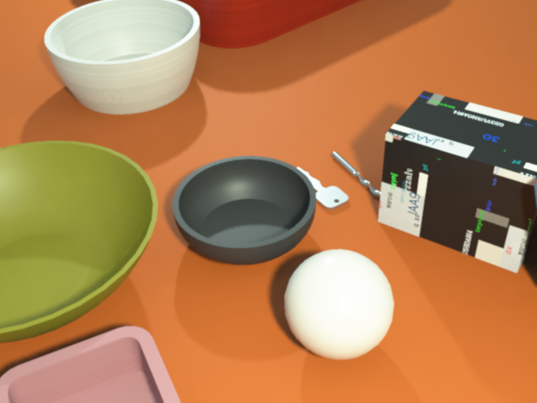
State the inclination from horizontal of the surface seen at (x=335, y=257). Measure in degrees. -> approx. 15 deg
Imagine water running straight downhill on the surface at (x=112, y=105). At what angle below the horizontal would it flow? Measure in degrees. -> approx. 69 deg
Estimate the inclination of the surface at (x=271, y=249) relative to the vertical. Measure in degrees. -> approx. 6 deg
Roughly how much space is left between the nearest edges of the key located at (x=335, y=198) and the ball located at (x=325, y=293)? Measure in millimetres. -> approx. 82mm
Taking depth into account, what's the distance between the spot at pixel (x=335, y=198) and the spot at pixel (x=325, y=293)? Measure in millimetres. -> approx. 140mm
